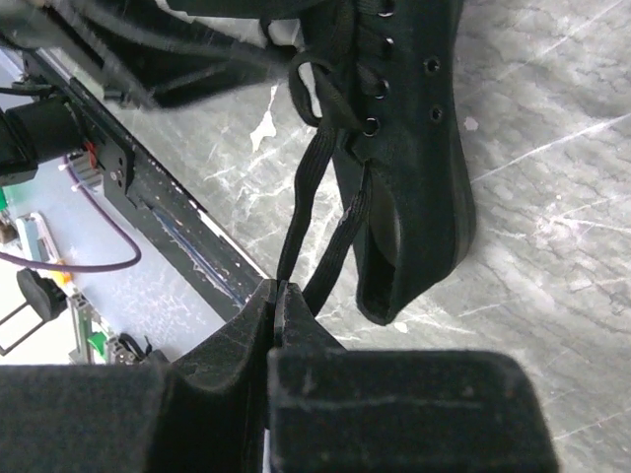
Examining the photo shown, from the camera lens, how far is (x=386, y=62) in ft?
0.600

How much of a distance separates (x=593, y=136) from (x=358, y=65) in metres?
0.108

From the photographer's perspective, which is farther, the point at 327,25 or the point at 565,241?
the point at 565,241

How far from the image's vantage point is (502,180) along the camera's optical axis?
224 millimetres

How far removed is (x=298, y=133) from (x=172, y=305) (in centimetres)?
36.3

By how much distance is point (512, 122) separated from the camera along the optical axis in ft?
0.684

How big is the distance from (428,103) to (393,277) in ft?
0.273

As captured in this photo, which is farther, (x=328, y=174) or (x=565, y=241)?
(x=328, y=174)

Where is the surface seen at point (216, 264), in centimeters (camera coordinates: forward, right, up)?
(44.2, -10.4, -2.9)

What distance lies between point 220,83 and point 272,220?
14.3 cm

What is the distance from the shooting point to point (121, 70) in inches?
7.58

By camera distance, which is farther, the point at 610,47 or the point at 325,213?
the point at 325,213

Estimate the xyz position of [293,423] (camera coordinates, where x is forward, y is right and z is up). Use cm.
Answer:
(3.1, -0.2, -1.3)

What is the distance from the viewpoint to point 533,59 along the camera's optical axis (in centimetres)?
19.1

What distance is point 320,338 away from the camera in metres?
0.090

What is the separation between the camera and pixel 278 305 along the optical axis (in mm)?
116

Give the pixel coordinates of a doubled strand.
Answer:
(312, 187)

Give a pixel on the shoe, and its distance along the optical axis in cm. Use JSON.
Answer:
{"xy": [415, 148], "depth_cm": 19.1}

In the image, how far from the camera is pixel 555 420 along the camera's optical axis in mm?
274
